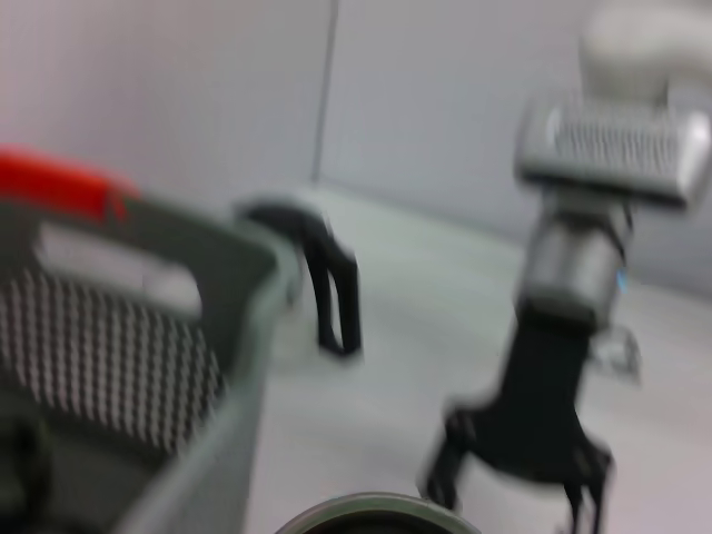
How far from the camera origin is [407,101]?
89.2cm

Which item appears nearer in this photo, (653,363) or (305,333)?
(305,333)

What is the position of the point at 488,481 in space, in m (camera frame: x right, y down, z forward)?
(0.105, 0.157, 0.510)

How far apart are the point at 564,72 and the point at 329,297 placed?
17.80 inches

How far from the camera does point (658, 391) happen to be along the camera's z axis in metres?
0.653

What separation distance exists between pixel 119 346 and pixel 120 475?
89 millimetres

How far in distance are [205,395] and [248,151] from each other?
427 millimetres

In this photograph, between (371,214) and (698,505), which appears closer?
(698,505)

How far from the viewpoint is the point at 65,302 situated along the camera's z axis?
0.425 meters

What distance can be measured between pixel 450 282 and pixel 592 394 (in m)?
0.211

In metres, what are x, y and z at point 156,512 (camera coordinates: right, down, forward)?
(-0.069, 0.086, 0.243)

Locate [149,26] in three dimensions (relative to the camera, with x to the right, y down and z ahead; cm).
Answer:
(-16.6, -20.5, 57.0)

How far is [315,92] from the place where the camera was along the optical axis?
903 mm

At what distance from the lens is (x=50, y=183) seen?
1.294ft

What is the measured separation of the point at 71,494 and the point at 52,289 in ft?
0.420

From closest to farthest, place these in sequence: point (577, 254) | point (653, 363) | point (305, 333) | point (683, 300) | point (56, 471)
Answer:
point (577, 254), point (56, 471), point (305, 333), point (653, 363), point (683, 300)

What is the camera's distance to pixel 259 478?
0.475 meters

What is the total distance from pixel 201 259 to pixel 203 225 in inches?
0.83

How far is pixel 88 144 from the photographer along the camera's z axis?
0.542 m

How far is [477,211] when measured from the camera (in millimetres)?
929

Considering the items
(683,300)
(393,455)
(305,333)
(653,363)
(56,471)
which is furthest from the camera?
(683,300)

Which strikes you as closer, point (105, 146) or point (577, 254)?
point (577, 254)

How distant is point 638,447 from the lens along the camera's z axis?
0.573m
